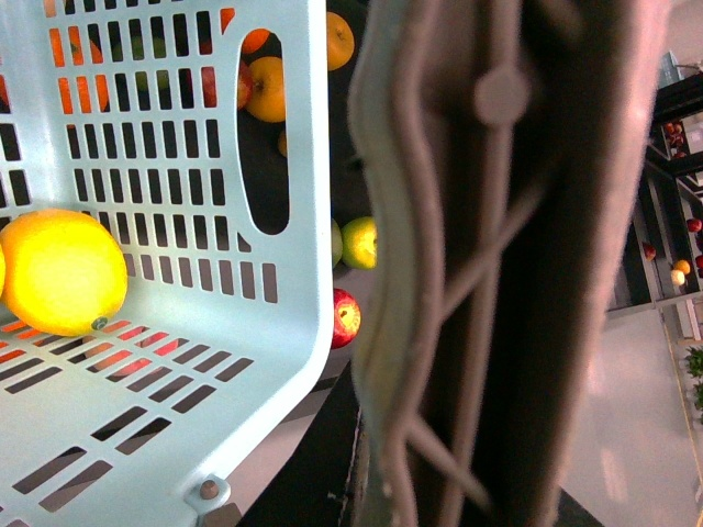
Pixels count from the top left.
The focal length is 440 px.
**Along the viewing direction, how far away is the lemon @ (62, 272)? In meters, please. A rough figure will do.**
0.24

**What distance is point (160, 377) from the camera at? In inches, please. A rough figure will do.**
9

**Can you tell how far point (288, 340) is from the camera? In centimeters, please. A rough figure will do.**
25

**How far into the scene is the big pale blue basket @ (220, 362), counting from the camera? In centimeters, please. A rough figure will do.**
24

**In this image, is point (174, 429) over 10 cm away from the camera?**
Yes.

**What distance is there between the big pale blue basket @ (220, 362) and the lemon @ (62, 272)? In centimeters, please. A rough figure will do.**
10

